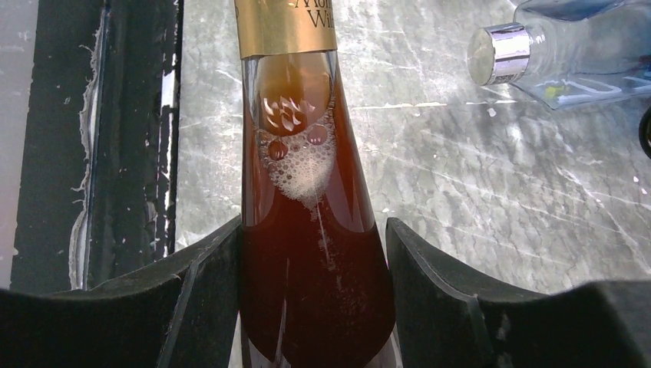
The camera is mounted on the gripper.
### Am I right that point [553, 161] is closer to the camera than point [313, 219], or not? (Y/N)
N.

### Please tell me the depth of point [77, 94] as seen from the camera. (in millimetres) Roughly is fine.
Roughly 270 mm.

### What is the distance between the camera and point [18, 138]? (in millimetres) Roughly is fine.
Roughly 265 mm.

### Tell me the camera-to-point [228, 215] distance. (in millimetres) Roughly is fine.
Roughly 257 mm.

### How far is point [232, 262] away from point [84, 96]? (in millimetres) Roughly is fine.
Roughly 245 mm.

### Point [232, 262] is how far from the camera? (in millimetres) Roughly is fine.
Roughly 119 mm.

